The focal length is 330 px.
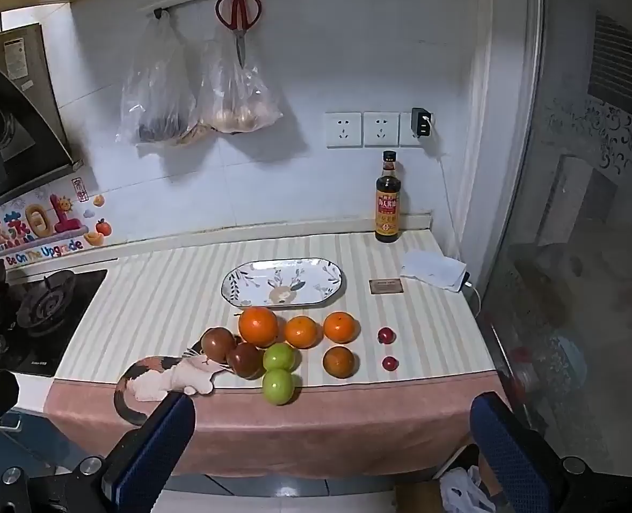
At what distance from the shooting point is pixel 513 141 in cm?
60.6

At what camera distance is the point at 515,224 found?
2.230 feet

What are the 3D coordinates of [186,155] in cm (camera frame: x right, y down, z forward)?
(-33.4, -26.7, 79.0)

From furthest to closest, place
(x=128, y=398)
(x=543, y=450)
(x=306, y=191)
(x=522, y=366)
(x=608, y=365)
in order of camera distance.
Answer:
1. (x=306, y=191)
2. (x=522, y=366)
3. (x=128, y=398)
4. (x=608, y=365)
5. (x=543, y=450)

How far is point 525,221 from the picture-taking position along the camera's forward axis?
639 mm

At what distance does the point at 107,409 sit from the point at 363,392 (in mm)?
519

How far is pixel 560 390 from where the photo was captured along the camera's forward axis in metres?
0.495

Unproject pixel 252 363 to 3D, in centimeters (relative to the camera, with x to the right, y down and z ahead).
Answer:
(-11.5, 18.9, 56.8)

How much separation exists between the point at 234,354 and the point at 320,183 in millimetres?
492

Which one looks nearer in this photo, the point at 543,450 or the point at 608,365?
the point at 543,450

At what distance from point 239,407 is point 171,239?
59.0 centimetres

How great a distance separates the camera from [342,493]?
3.266 ft

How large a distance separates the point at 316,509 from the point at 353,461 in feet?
2.134

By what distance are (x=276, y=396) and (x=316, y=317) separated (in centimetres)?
21.0

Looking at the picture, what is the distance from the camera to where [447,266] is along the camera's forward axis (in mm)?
753

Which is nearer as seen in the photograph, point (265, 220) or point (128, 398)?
point (128, 398)

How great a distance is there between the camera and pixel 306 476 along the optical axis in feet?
1.976

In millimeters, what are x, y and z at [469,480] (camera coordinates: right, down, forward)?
(448, 642, 731)

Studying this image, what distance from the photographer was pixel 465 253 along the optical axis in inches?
32.16

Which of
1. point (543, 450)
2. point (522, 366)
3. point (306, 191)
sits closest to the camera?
point (543, 450)

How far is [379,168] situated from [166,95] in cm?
54.4

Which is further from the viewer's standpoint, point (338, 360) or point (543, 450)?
point (338, 360)

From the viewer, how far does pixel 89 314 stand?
29.51 inches
